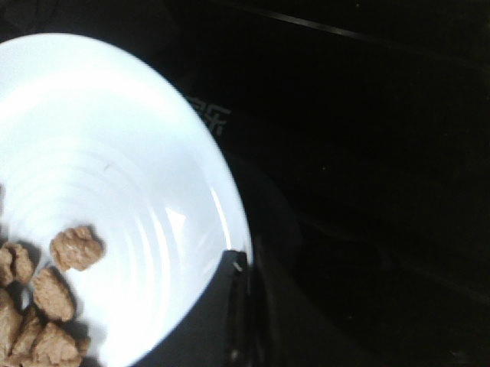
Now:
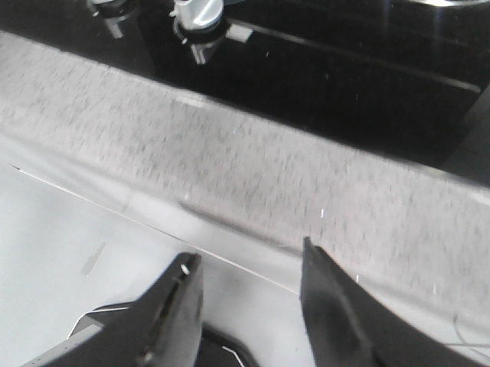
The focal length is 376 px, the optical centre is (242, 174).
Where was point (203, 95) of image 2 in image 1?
out of view
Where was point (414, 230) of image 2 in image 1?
out of view
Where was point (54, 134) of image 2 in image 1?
out of view
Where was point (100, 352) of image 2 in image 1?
on the gripper
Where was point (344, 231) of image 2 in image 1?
out of view
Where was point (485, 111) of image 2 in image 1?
out of view
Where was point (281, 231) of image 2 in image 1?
out of view
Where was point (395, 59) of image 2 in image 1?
out of view
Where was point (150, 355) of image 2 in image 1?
on the gripper
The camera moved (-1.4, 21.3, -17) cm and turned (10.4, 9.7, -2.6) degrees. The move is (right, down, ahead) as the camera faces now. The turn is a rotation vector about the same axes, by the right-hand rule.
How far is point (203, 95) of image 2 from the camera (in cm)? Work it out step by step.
Match in image 1: out of view, so can't triangulate
Depth by eye ≈ 31.5 cm
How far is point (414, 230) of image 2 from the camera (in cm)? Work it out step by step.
Match in image 1: out of view, so can't triangulate
Depth by eye ≈ 25.6 cm
